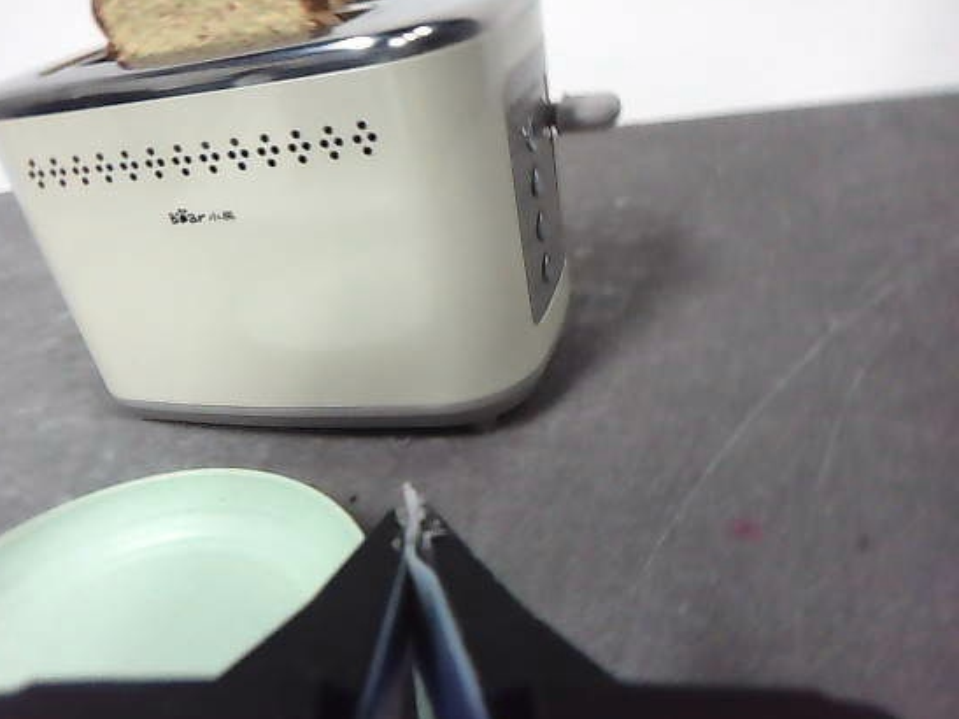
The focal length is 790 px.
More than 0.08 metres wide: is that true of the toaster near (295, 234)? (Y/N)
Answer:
Y.
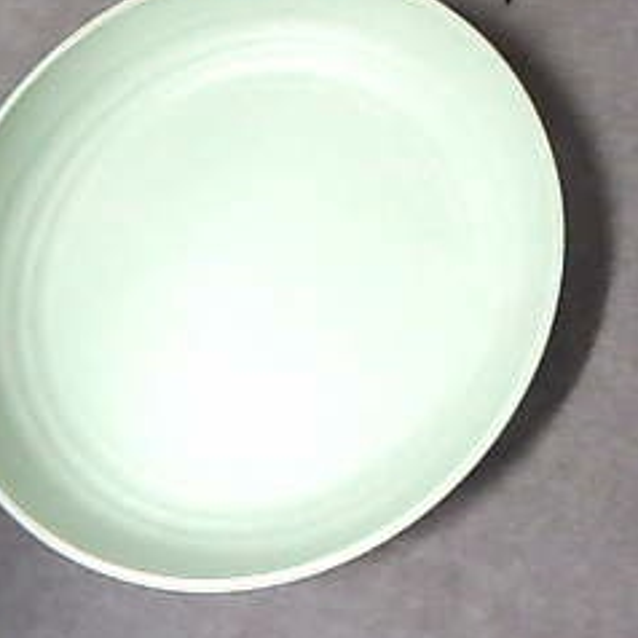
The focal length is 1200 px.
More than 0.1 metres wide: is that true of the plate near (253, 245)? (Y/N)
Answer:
Y.
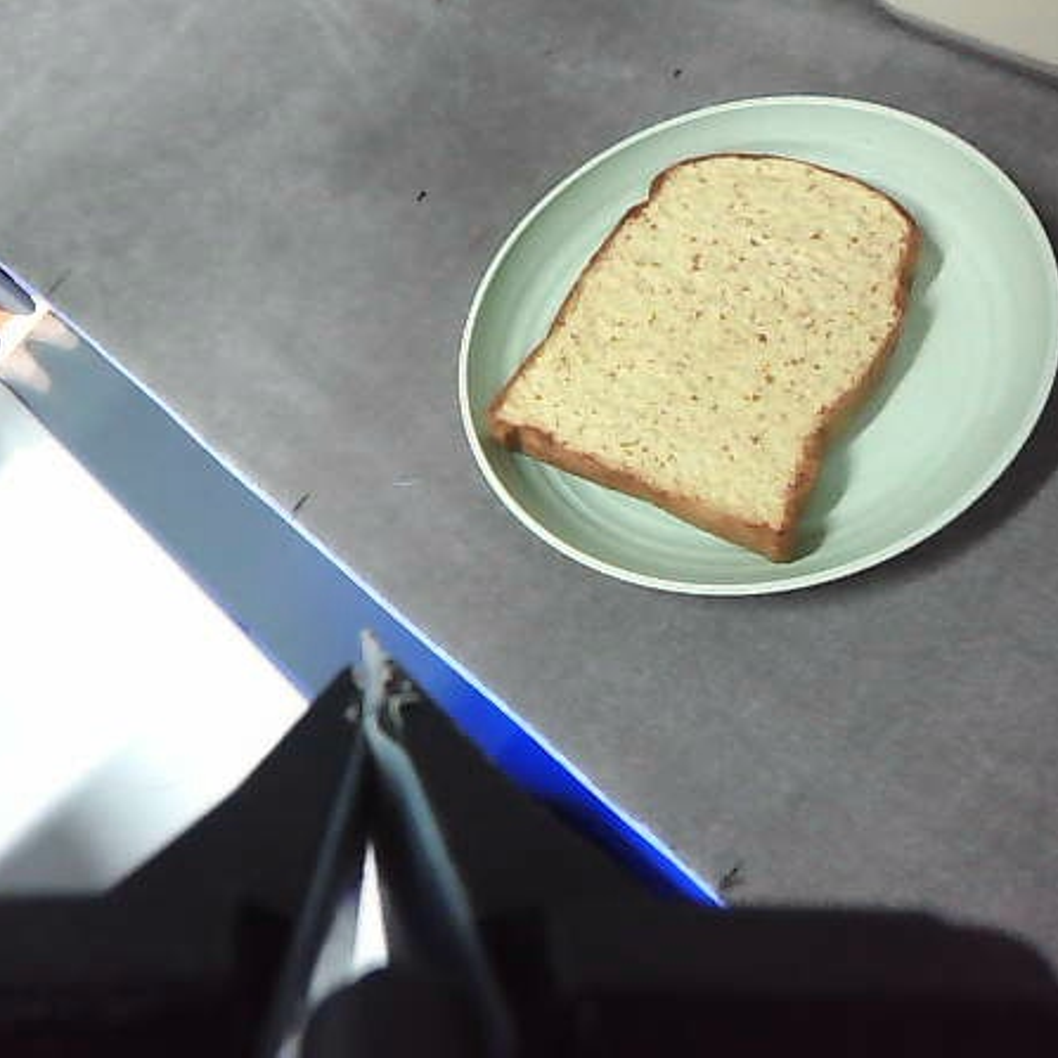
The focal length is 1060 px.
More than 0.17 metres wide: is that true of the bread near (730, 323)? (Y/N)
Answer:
N.
